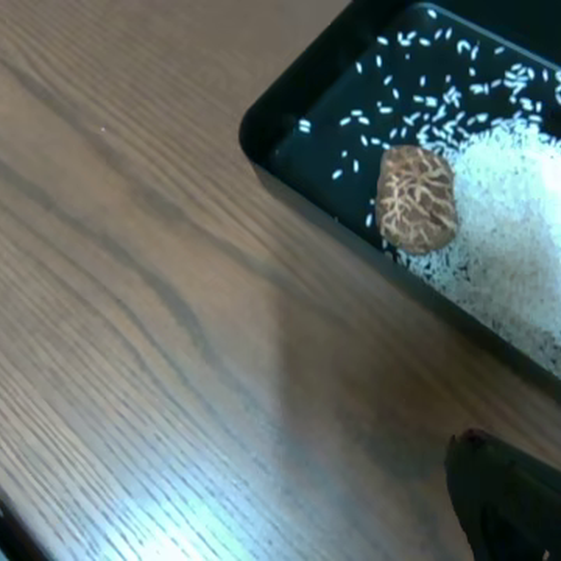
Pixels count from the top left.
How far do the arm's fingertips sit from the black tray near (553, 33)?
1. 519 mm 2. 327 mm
2
